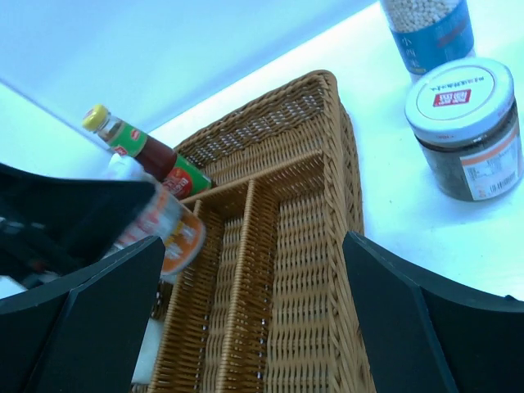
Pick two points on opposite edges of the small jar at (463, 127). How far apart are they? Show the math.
True size ≈ 10.6 cm
Opposite edges: (454, 61), (473, 200)
Apparent size = √((473 − 454)² + (200 − 61)²) = 140 px
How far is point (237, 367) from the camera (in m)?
0.259
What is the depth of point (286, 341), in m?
0.285
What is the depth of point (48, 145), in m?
0.817
